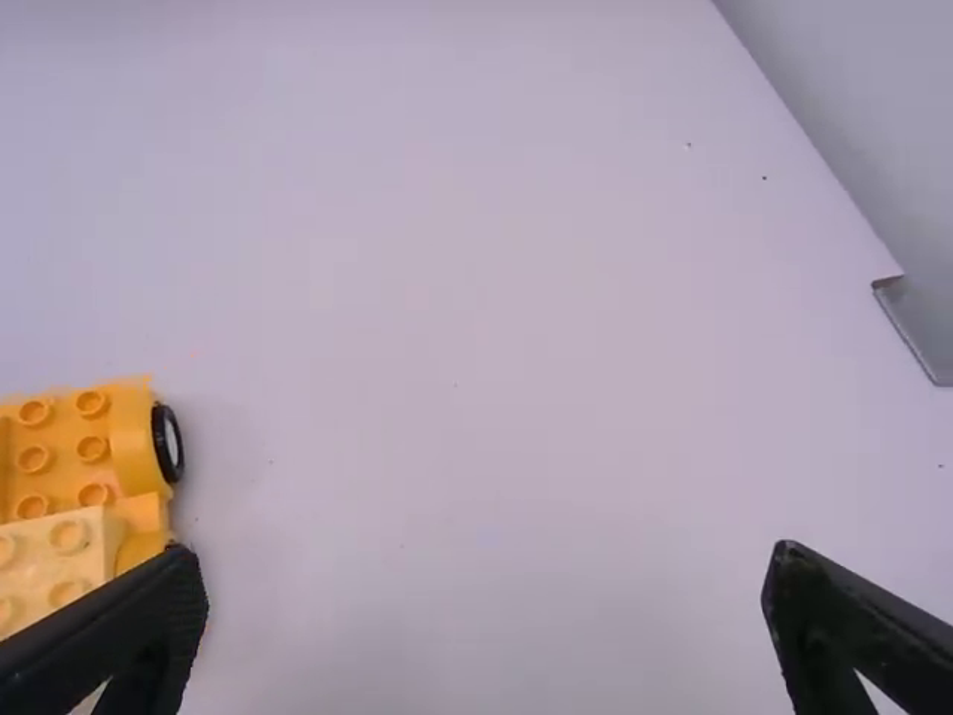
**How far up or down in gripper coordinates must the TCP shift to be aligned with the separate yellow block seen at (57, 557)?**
down 39 mm

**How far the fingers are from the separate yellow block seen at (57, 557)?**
126 mm

